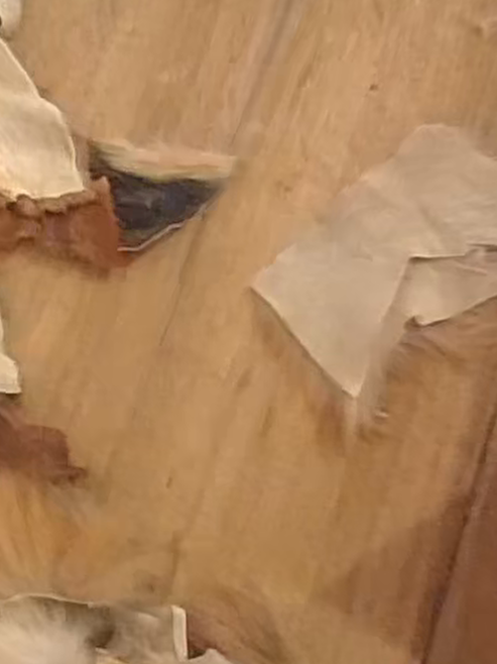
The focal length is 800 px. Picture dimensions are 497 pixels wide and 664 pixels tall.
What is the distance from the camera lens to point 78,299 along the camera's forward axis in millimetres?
531

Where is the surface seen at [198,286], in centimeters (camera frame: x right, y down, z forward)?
(-3.4, -3.0, 53.3)

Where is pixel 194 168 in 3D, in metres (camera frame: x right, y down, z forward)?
(-0.038, -0.111, 0.555)

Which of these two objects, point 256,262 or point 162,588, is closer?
point 162,588

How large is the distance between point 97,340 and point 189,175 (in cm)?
13.0

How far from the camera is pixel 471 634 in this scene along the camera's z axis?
1.511ft

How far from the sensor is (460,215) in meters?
0.532

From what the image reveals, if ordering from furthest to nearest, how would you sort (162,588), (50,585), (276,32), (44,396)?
(276,32) → (44,396) → (162,588) → (50,585)

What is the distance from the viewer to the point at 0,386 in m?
0.490

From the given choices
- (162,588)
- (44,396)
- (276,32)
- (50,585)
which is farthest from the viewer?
(276,32)

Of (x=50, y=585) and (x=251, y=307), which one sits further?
(x=251, y=307)

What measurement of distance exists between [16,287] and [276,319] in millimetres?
176

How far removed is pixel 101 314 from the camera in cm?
52.9

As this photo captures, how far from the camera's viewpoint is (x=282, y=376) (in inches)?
20.01

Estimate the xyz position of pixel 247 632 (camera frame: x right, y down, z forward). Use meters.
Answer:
(-0.001, 0.171, 0.448)

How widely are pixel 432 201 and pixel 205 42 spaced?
19.9 cm

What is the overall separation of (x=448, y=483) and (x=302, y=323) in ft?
0.432

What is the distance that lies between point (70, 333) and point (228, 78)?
0.213 m

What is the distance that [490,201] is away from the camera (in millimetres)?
533

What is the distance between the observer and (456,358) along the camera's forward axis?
50.7 cm

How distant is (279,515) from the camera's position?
481mm

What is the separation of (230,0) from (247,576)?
0.403m

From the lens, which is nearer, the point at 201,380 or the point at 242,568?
the point at 242,568
